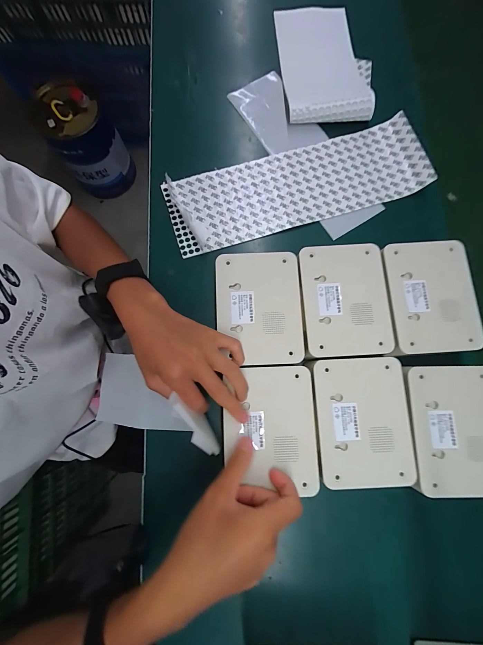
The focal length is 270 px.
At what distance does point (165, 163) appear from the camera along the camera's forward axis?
41.5 cm

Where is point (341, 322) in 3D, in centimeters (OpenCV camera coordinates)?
(12.1, 0.0, 32.7)

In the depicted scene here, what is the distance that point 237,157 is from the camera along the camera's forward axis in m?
0.421

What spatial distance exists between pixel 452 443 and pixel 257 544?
0.238 m

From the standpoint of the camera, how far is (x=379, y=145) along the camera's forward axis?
41.6 cm

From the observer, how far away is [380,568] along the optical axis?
332 mm

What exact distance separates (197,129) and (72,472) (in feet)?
3.048

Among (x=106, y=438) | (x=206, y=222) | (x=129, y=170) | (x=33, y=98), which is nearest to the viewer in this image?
(x=206, y=222)

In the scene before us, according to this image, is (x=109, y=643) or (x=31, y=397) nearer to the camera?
(x=109, y=643)

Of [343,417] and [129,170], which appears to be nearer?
[343,417]

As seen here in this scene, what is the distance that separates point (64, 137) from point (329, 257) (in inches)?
39.96

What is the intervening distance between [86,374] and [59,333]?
0.071 meters

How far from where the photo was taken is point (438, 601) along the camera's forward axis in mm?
323

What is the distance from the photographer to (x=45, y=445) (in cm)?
32.5

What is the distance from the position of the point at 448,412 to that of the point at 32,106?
1320 millimetres

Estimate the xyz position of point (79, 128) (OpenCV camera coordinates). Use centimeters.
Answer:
(-52.9, -63.6, 89.1)

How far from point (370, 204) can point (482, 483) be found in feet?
1.226

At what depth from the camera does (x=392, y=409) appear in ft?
1.017

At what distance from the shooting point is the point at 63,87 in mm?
877

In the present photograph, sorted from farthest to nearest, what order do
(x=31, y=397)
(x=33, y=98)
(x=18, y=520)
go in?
(x=33, y=98), (x=18, y=520), (x=31, y=397)

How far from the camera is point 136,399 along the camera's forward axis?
37.1cm

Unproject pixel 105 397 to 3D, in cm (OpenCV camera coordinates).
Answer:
(-19.0, 10.5, 38.2)
